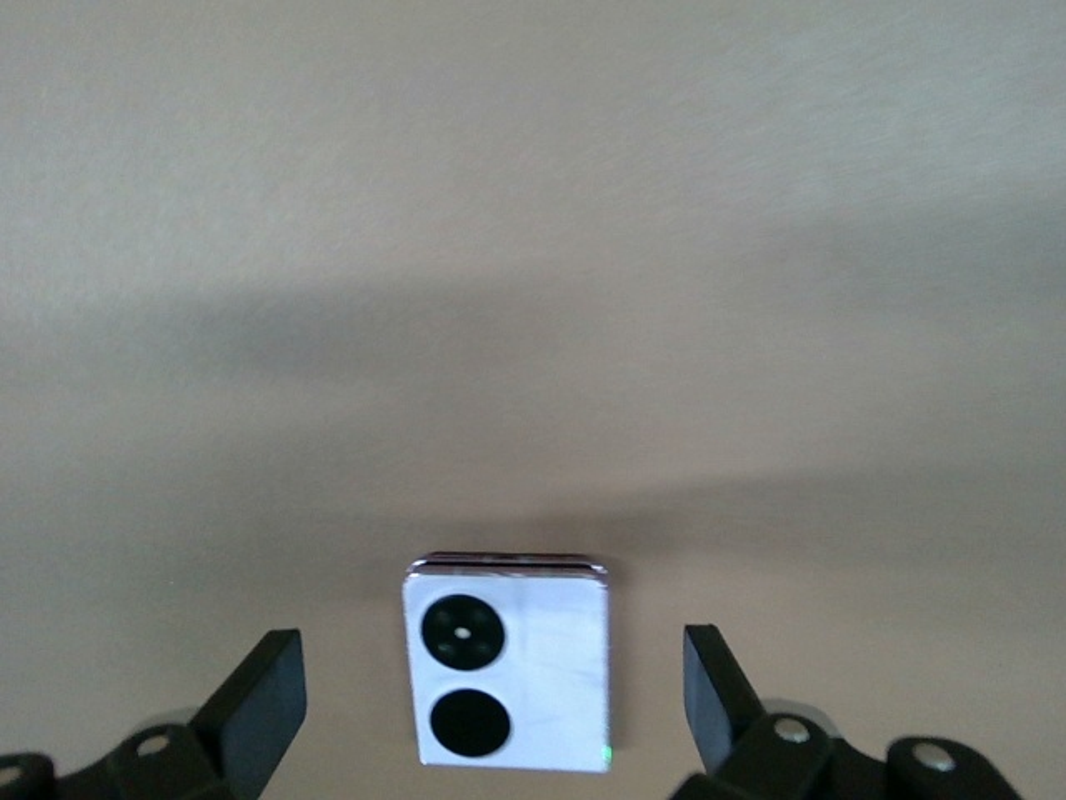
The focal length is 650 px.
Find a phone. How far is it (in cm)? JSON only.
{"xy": [508, 642], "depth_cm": 22.9}
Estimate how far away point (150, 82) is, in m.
0.21
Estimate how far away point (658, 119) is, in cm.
19.4
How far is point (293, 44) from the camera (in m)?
0.20
